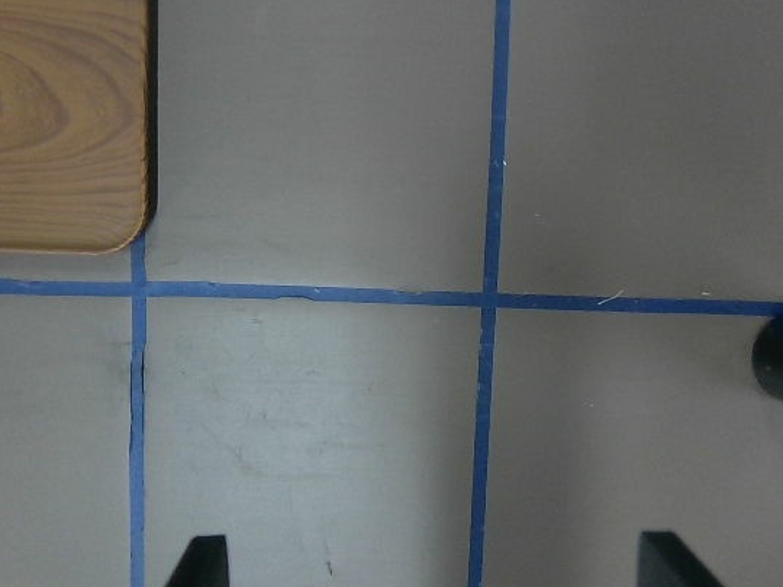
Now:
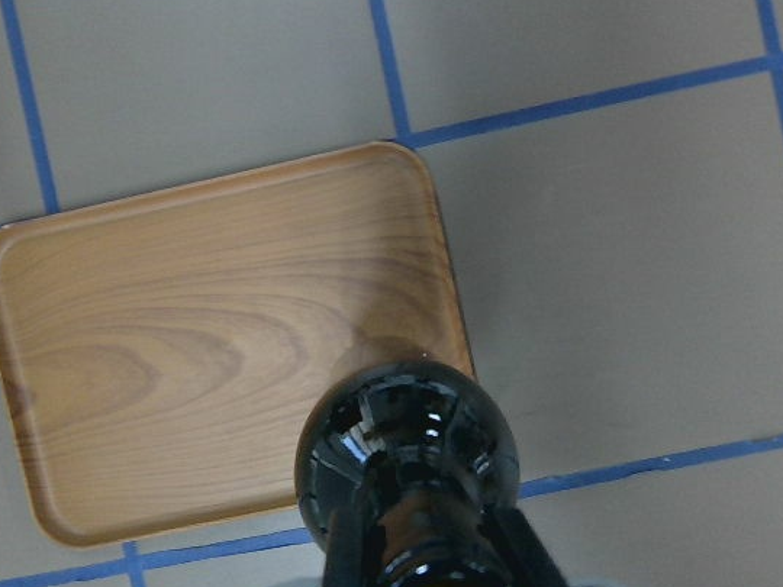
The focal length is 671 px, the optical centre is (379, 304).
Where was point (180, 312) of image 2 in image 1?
out of view
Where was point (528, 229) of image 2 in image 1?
[236, 39]
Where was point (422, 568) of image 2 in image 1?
out of view
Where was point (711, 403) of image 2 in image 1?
[369, 248]
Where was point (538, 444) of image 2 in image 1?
[202, 248]
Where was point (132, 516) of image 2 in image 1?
out of view
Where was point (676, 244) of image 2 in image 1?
[371, 87]
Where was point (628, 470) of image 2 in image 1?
[279, 293]
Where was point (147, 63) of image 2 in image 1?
out of view
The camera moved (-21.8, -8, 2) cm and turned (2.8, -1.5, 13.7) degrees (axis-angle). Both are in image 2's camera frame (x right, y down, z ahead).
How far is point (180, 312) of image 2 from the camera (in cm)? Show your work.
In image 1: out of view, so can't triangulate
Estimated depth ~ 44.8 cm
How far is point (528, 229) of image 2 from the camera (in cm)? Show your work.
In image 1: (236, 39)
Lens distortion: small
Corrected for the turn = (236, 39) rotated by (-2.8, 1.5, -13.7) degrees = (203, 116)
Disparity in x = 203 - 528 = -325 px
Pixels from centre = 203 - 379 = -176 px
Depth = (focal length * move right - pixels from centre * move ahead) / disparity = (671 * (-21.8) - (-176) * 2) / (-325) = (-14627.8 - (-352)) / (-325) = -14275.8 / (-325) = 43.9 cm
